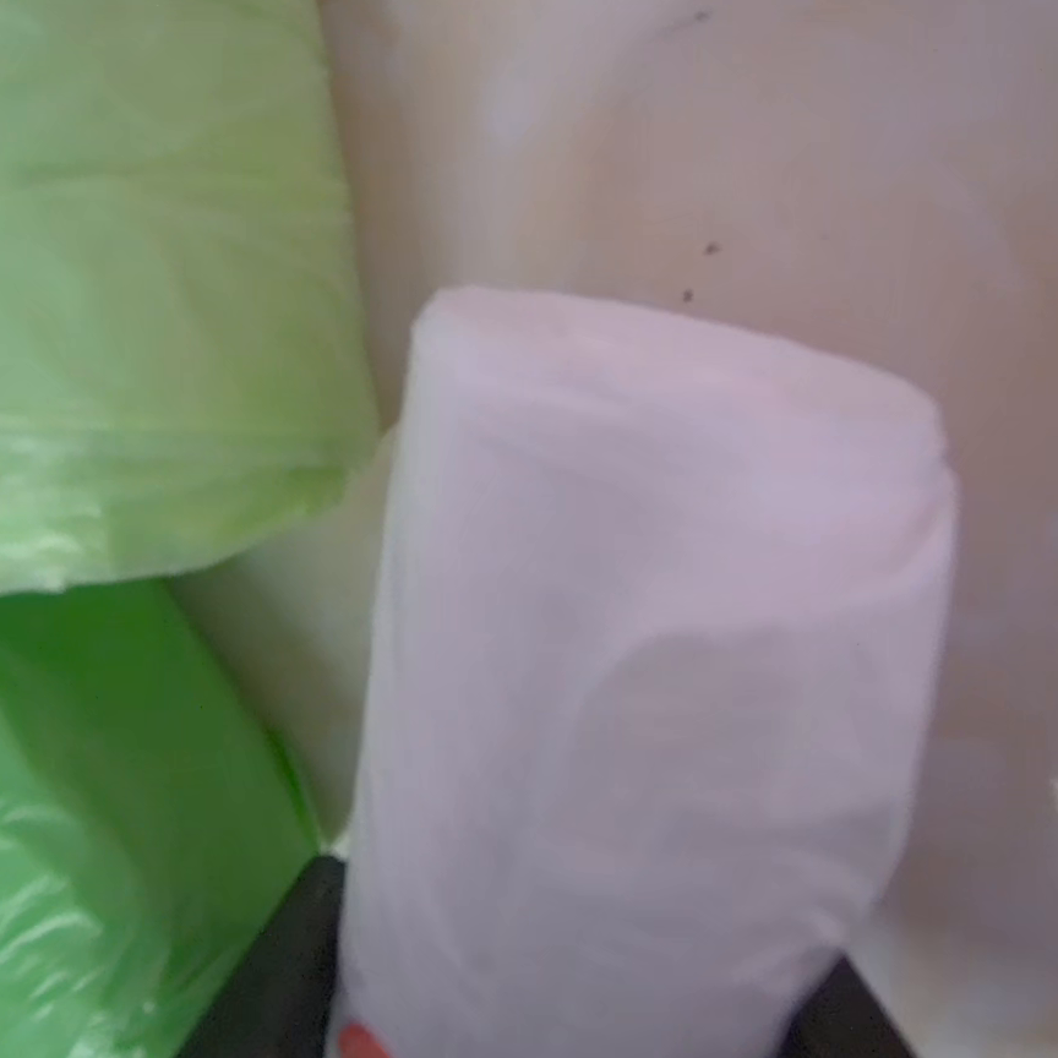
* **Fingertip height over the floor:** 1.6 centimeters
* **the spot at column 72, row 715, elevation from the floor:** 2.9 centimeters
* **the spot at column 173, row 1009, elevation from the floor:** 3.3 centimeters
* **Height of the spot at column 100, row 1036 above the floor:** 3.9 centimeters
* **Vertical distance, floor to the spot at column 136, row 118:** 3.6 centimeters
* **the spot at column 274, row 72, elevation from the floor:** 2.2 centimeters
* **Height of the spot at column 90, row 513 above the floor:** 4.2 centimeters
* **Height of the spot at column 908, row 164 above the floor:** 0.0 centimeters
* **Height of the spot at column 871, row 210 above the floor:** 0.0 centimeters
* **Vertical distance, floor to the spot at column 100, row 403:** 4.2 centimeters
